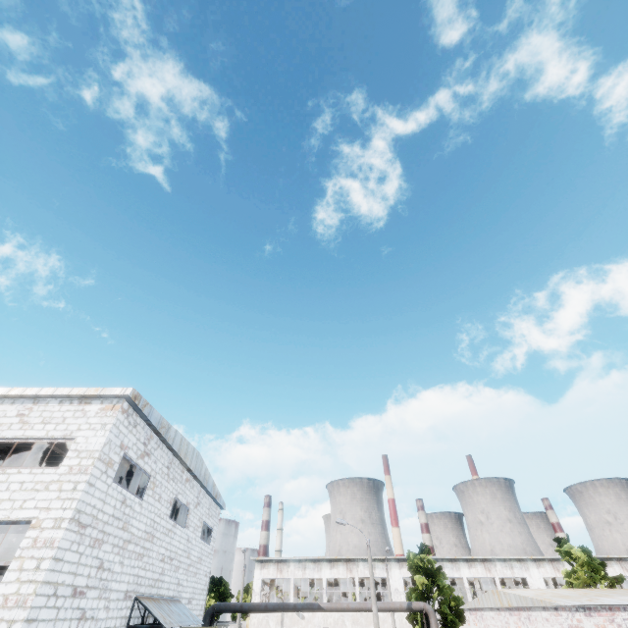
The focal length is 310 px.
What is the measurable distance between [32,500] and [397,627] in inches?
1786

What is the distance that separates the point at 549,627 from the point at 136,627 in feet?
60.0

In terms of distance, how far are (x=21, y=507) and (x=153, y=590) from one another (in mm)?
8715

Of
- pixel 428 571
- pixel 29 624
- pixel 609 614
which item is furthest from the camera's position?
pixel 428 571

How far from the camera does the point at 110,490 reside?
38.1 ft

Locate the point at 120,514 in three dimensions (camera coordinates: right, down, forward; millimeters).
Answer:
(-7532, 7799, 12203)

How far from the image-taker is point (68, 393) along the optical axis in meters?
12.2

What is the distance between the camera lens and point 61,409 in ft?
39.7

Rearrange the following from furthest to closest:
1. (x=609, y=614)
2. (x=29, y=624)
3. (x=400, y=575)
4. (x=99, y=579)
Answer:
(x=400, y=575) → (x=609, y=614) → (x=99, y=579) → (x=29, y=624)

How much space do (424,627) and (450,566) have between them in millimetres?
19864

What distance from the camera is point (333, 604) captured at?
2414 cm

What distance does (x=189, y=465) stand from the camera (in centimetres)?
1844

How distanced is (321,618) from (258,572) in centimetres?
908

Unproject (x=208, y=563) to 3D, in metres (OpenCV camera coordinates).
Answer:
(-7.66, 18.14, 22.81)

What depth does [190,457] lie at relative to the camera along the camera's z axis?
18.6 metres

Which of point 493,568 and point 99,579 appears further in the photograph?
point 493,568

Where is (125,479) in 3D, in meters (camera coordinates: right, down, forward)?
(-12.22, 10.70, 20.31)

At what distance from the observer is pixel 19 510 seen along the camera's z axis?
978 centimetres

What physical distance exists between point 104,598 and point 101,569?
1.17 meters

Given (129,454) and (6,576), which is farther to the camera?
(129,454)

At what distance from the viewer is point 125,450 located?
41.0 feet

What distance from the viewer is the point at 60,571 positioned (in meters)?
9.29

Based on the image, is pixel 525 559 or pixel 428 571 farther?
pixel 525 559
